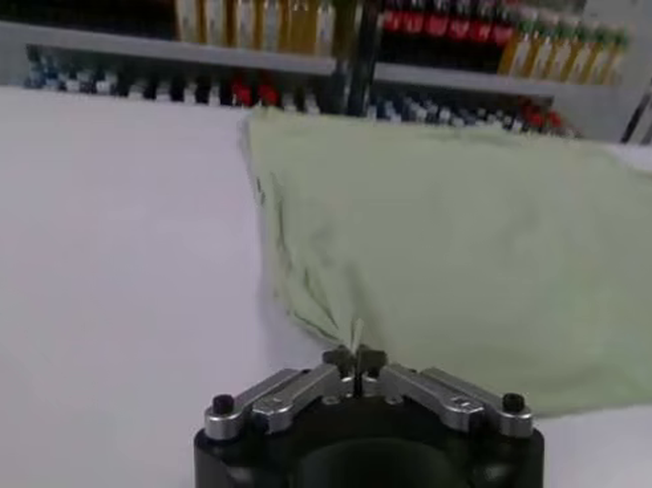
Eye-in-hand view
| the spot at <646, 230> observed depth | 0.482 m |
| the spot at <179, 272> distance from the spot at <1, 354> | 0.115 m |
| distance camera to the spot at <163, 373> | 0.249 m |
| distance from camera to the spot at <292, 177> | 0.453 m |
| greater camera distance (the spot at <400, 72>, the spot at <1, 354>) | the spot at <400, 72> |
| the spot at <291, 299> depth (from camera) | 0.304 m |
